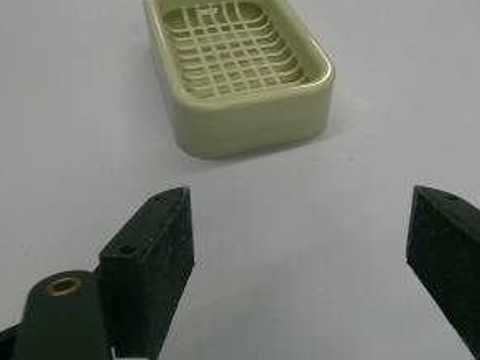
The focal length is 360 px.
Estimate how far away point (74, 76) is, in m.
0.22
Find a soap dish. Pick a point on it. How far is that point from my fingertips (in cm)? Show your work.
Where the fingertips would meet: pixel (295, 214), depth ≈ 11.4 cm
Soap dish: pixel (245, 71), depth ≈ 20.5 cm
Ahead = object depth - fingertip depth = 20.5 - 11.4 = 9.1 cm
Right of the fingertips ≈ -2.1 cm
Down from the fingertips ≈ -7.6 cm
Distance = sqrt(ahead^2 + right^2 + down^2) = sqrt(9.1^2 + (-2.1)^2 + (-7.6)^2) = 12.0 cm
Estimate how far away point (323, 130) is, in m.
0.20
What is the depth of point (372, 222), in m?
0.17
